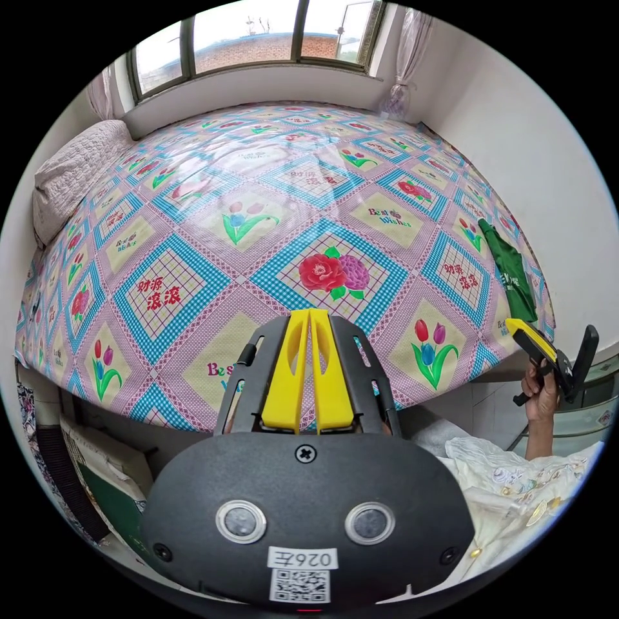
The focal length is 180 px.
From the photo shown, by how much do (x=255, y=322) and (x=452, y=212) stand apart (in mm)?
729

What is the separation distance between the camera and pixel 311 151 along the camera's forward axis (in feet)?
1.586

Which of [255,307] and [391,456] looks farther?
[255,307]

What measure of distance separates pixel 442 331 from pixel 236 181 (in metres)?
0.643

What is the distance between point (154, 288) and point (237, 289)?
0.198 metres

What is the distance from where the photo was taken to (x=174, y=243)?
0.324 m

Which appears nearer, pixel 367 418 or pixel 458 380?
pixel 367 418

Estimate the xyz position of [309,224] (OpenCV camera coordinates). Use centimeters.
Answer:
(-0.6, -19.4, 36.3)

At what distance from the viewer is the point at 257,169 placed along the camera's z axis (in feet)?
1.396

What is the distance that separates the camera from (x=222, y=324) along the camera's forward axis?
284 mm

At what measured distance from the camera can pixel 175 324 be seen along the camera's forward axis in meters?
0.275

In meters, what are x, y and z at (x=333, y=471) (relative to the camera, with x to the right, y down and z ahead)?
(0.006, 0.047, 0.041)

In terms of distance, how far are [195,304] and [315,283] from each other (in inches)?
8.86

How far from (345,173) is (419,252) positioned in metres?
0.335

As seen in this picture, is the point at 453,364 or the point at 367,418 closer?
the point at 367,418

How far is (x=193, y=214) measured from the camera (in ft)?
1.163

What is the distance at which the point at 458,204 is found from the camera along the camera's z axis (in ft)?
1.625

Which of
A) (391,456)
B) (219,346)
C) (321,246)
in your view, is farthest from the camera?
(321,246)

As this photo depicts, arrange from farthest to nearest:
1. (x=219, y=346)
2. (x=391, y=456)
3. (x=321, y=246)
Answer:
(x=321, y=246) → (x=219, y=346) → (x=391, y=456)

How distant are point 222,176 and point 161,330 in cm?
46.0

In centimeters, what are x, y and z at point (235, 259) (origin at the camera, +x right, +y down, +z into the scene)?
(-15.0, -10.6, 32.2)

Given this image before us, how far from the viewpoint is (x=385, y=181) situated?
0.464 m

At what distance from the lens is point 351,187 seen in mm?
427
